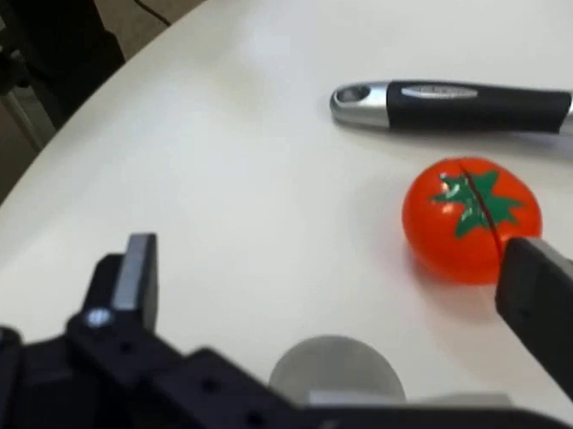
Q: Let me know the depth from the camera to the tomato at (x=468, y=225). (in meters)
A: Its depth is about 0.277 m.
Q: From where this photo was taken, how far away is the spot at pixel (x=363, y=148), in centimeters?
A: Maybe 35.5 cm.
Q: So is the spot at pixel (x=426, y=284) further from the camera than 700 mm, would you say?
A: No.
